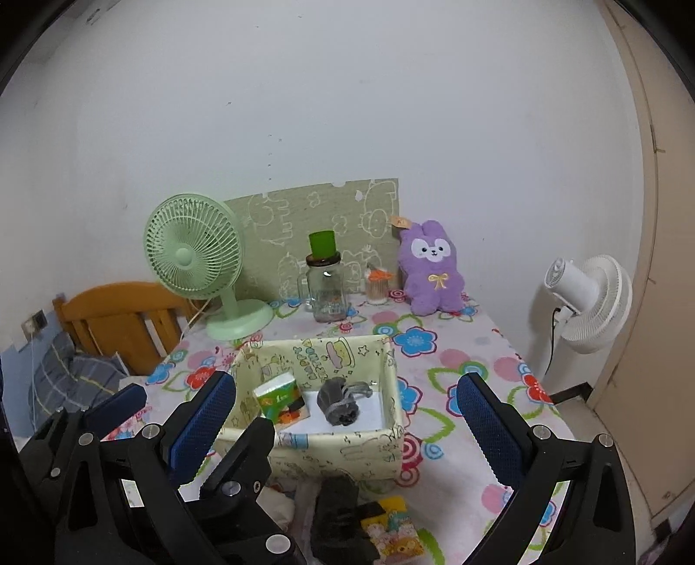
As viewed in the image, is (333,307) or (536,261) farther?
(536,261)

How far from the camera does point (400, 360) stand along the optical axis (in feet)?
1.406

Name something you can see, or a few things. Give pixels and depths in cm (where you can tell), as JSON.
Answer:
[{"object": "dark cloth", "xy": [336, 517], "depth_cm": 17.1}, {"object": "yellow cartoon packet", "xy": [393, 534]}, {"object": "purple plush rabbit", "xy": [431, 270], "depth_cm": 53.6}, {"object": "yellow cartoon-print fabric basket", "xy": [347, 447], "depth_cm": 20.2}, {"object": "white fan", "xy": [586, 296]}, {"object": "green-and-white tissue pack", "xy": [280, 398], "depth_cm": 29.2}]

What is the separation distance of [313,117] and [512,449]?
0.655m

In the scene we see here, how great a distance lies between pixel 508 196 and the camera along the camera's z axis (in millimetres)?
577

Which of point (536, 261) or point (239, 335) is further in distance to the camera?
point (536, 261)

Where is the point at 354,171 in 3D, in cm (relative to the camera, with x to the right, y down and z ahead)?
(2.0, -29.2, 56.8)

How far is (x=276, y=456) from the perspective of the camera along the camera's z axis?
0.220m

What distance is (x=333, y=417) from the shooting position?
295 millimetres

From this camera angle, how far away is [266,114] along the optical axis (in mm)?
501

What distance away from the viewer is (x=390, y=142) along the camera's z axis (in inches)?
21.10

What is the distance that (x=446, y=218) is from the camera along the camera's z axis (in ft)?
2.004

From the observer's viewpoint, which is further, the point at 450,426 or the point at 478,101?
the point at 478,101

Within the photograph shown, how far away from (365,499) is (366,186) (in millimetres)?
593

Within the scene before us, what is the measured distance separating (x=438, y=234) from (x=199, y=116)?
0.665 meters

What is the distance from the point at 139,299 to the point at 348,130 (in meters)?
0.780

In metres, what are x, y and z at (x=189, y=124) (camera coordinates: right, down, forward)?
(-0.400, -0.445, 0.493)

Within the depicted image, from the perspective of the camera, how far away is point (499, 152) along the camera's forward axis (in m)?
0.527
